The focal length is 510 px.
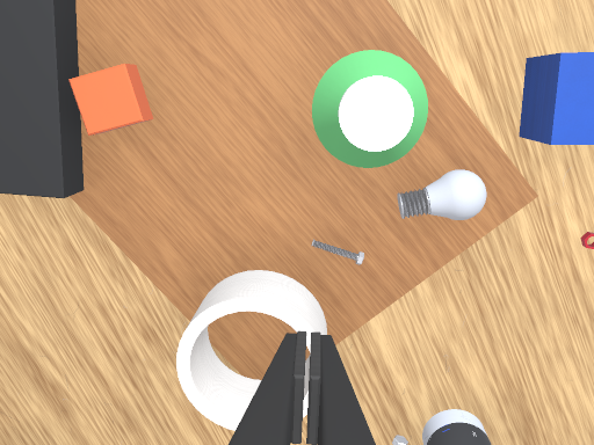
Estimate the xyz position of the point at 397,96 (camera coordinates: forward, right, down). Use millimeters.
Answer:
(203, 40, -50)

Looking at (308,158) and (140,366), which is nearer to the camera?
(308,158)

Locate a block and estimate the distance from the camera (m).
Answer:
[110, 99], 0.302 m

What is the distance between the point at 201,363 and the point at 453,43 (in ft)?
0.838

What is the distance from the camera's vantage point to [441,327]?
0.349 meters

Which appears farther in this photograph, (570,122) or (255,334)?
(255,334)

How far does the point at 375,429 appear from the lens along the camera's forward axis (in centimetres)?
37.2

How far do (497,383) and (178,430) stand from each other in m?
0.235

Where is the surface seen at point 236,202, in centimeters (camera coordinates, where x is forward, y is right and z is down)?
(33.5, -4.0, -1.3)

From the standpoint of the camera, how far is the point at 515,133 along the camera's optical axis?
31.3cm

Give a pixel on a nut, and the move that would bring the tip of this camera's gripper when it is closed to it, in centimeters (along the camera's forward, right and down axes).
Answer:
(585,240), offset (19.5, 18.0, -2.3)

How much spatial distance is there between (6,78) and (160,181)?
0.105 m

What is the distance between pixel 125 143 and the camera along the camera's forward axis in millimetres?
329

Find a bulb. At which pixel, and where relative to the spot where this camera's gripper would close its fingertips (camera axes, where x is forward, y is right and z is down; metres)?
(447,197), offset (0.171, 0.085, -0.049)

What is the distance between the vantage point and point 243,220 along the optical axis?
1.108ft

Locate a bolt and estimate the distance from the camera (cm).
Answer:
[340, 252], 33.3 cm

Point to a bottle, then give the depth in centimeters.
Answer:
[369,109], 20.5 centimeters

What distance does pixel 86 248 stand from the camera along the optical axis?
350mm

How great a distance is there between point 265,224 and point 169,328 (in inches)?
4.11

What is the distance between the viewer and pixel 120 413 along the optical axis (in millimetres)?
383

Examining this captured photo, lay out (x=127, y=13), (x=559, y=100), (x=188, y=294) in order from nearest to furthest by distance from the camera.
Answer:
(x=559, y=100) < (x=127, y=13) < (x=188, y=294)

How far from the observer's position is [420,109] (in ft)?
0.754
